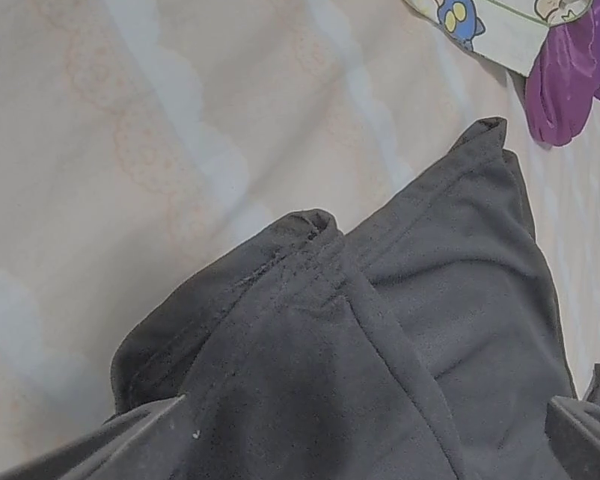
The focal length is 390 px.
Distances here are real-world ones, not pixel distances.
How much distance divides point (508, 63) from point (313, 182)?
171mm

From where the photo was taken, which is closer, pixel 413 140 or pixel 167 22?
pixel 167 22

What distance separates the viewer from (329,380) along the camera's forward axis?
146mm

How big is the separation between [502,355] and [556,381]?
116 millimetres

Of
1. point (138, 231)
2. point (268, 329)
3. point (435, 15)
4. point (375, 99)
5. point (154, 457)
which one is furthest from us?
point (435, 15)

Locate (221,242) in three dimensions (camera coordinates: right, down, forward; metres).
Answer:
(-0.026, 0.001, 0.131)

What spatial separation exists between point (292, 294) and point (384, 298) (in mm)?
46

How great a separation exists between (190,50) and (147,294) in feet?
0.26

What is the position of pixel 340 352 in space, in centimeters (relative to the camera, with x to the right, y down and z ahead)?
(1.5, 4.4, 15.0)

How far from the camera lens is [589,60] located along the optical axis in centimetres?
23.6

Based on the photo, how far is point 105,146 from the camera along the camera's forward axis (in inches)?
4.29

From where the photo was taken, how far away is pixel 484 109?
0.22m

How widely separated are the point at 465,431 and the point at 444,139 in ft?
0.55

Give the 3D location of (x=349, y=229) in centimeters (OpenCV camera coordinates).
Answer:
(2.0, -0.4, 16.1)

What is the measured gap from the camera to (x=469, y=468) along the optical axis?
0.647ft

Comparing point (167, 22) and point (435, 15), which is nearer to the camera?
point (167, 22)

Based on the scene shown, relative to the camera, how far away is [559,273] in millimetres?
301

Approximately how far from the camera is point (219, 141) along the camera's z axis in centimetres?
12.9

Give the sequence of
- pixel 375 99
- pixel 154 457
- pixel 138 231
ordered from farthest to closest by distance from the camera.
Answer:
pixel 375 99
pixel 138 231
pixel 154 457

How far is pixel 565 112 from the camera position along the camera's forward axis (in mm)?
245

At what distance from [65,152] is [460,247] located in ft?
0.56

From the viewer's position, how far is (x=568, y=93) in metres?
0.24

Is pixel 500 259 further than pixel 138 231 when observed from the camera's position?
Yes
